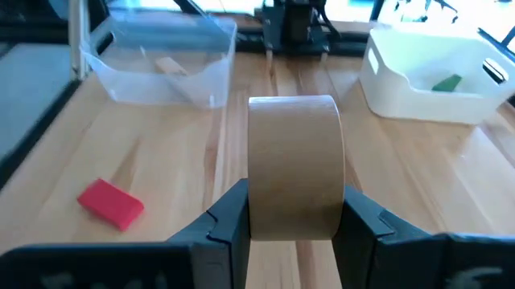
If the small red cube at x=105, y=200 were perfectly sharp in this shot, would any blur on the tape roll come from it being behind the focus or in front of the focus?
In front of the focus

If you convert top-origin pixel y to y-up coordinates using y' = height - y, which has the larger y', the small red cube at x=105, y=200 or the tape roll?
The tape roll

Which side edge of the image is the small red cube at x=105, y=200 not nearer to than the tape roll, left or right?
Right

Scanning the photo from the right edge inward, does the small red cube at x=105, y=200 show up earlier than the tape roll?
No

Does `assert z(the small red cube at x=105, y=200) >= z(the tape roll)` pass, with z the distance along the camera's optical axis?
Yes

If the image is covered over from the top downward, is the tape roll hidden before the small red cube at x=105, y=200?
Yes

